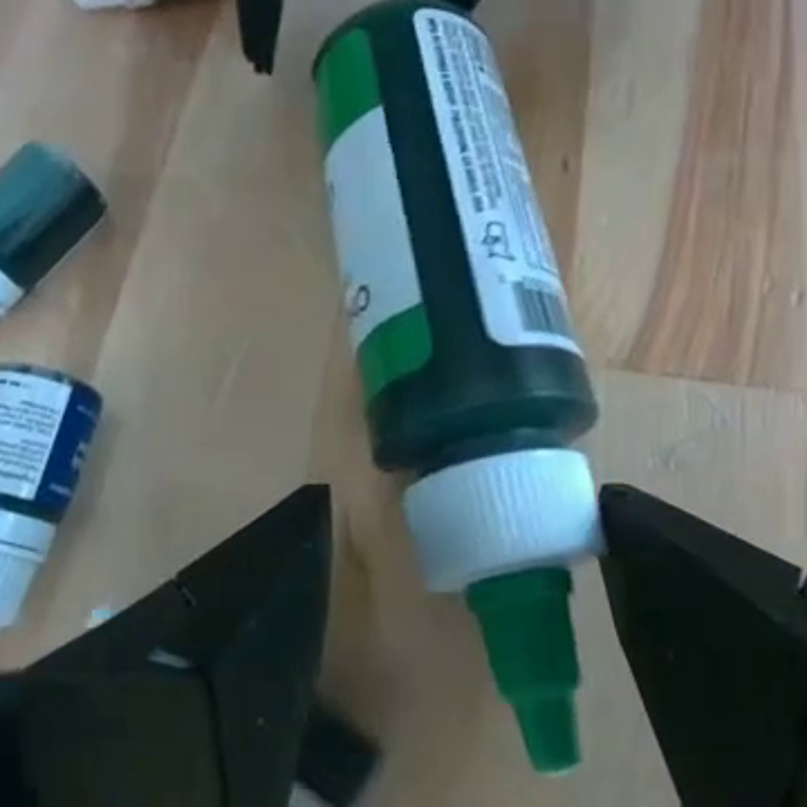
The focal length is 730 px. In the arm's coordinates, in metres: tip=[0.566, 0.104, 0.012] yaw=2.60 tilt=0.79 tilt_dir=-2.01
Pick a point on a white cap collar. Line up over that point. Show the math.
White cap collar: pixel (509, 514)
Spot straight below the gripper: (481, 524)
Gap right in the image ~ 0.004 m
Gap up in the image ~ -0.002 m
Image right, in the arm's axes = (cos(yaw), sin(yaw)) = (cos(2.60), sin(2.60)) = (-0.857, 0.516)
Image up, in the arm's axes = (-sin(yaw), cos(yaw)) = (-0.516, -0.857)
Move = gap right * image right + gap up * image up = 0.004 * (-0.857, 0.516) + (-0.002) * (-0.516, -0.857) = (-0.002, 0.004) m
Target = tip + move = (0.566, 0.104) + (-0.002, 0.004) = (0.564, 0.108) m
Length of the move = sqrt((-0.002)**2 + 0.004**2) = 0.004 m
Lined up before moving (within 0.02 m)? 0.004 < 0.02, so yes
